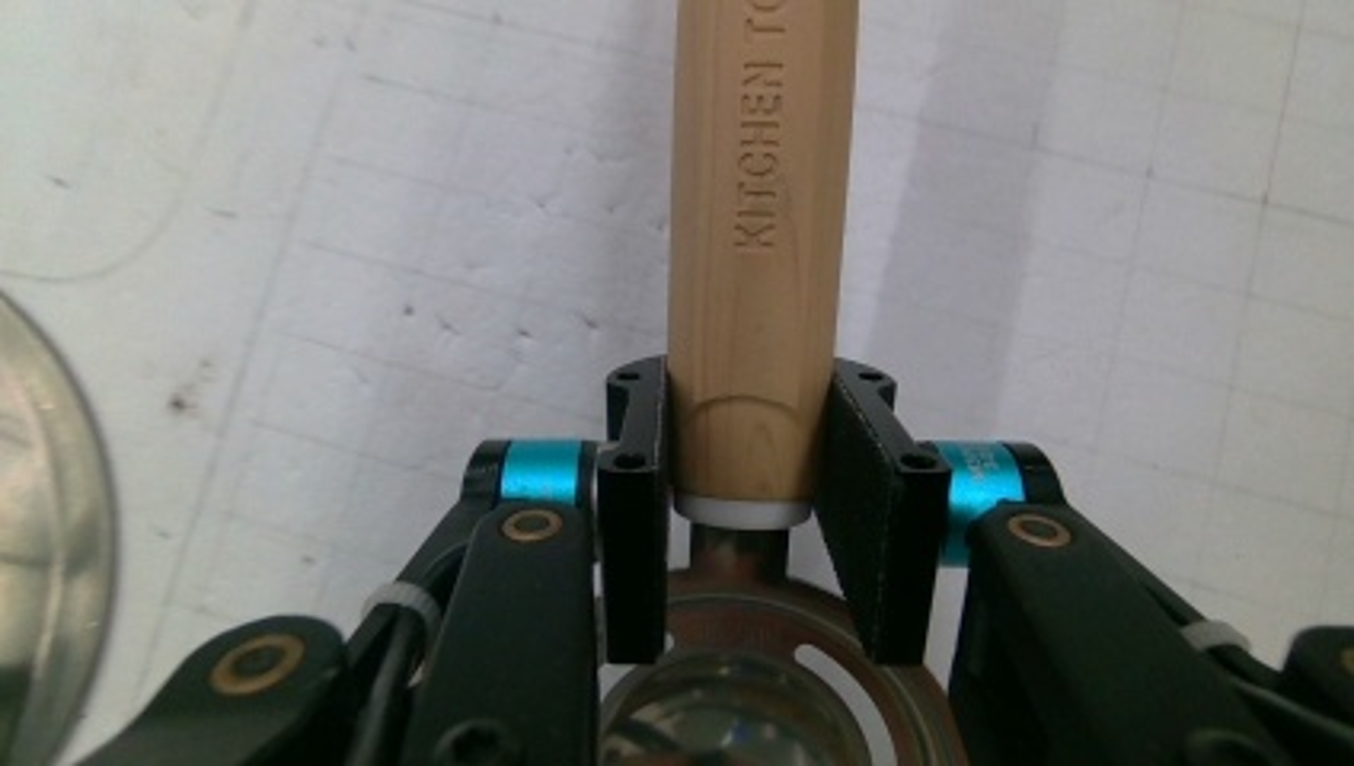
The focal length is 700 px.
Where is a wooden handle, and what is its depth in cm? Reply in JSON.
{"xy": [764, 49], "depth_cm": 7.9}
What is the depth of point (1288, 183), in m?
0.143
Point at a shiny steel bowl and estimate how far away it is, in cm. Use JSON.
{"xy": [52, 470], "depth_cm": 14.3}
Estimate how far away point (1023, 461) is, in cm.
7.5
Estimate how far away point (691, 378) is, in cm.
8.6
